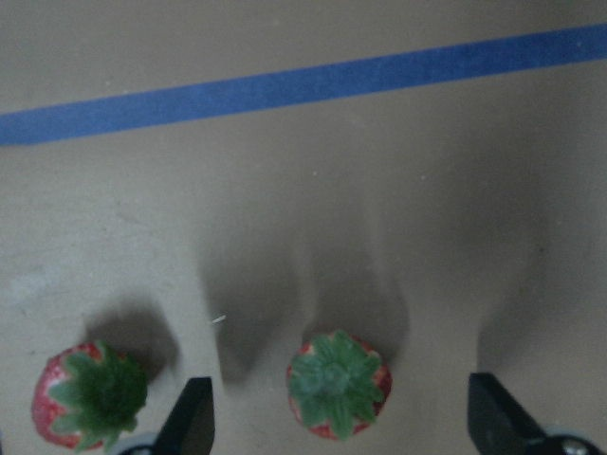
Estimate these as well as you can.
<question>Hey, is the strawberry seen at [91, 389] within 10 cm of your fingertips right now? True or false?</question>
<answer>true</answer>
